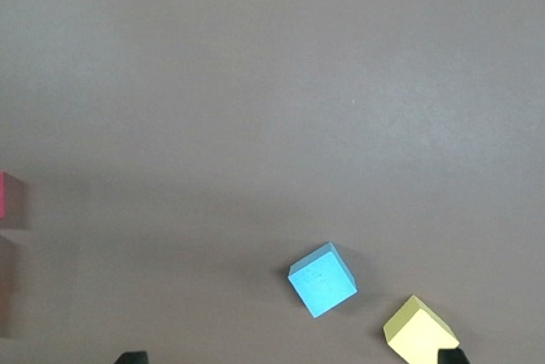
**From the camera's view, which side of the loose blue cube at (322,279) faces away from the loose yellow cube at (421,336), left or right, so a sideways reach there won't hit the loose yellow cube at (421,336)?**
Left

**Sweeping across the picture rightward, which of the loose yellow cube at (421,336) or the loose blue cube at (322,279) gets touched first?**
The loose blue cube

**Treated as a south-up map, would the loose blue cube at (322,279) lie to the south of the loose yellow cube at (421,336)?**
Yes

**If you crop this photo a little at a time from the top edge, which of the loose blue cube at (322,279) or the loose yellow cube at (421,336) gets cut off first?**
The loose blue cube

